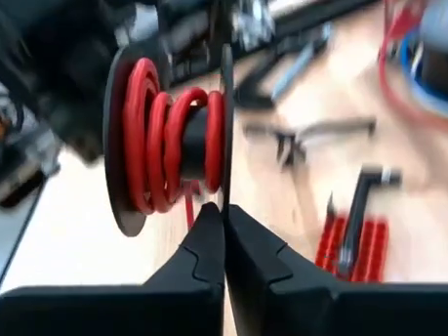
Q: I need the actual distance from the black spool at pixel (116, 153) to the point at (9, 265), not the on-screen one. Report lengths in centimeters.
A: Approximately 45.4 centimeters.
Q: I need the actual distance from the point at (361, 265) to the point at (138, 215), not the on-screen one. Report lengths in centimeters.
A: Approximately 19.7 centimeters.
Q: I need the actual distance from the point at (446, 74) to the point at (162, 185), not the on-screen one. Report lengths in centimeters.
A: Approximately 30.0 centimeters.
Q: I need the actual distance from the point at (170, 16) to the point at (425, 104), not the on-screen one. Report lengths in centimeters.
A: Approximately 25.8 centimeters.
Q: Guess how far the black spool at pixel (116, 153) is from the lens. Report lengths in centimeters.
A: Close to 9.3 centimeters.
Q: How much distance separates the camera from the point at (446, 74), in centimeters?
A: It's 29.4 centimeters away.
